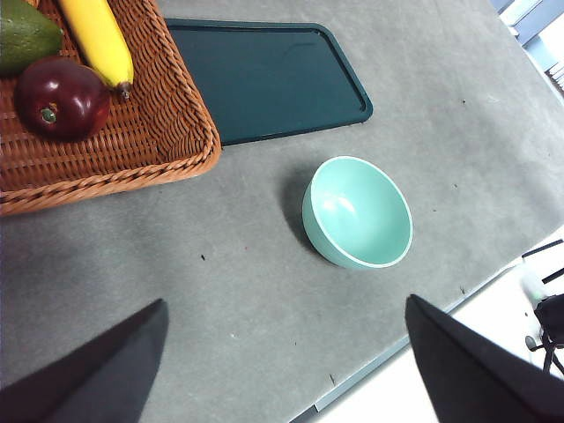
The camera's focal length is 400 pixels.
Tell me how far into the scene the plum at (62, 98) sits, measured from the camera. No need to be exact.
29 centimetres.
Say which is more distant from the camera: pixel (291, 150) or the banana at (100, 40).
Pixel (291, 150).
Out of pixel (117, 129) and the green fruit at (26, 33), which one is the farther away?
Pixel (117, 129).
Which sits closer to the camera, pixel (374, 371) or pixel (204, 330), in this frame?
Pixel (204, 330).
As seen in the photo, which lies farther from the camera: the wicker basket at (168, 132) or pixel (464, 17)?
Pixel (464, 17).
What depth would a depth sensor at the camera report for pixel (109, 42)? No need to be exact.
34 centimetres.
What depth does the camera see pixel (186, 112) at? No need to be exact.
35 centimetres.
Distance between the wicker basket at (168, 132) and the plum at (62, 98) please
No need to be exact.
9 centimetres.
